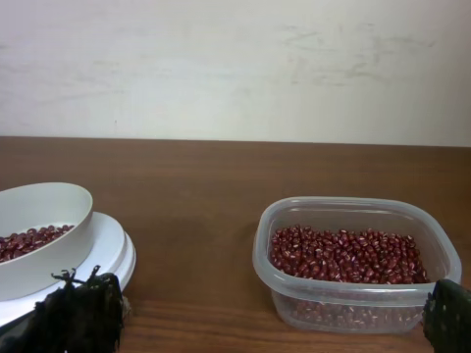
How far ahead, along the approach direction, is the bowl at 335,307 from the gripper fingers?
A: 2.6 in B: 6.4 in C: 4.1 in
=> C
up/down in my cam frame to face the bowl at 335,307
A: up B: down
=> B
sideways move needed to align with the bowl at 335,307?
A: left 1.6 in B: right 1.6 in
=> B
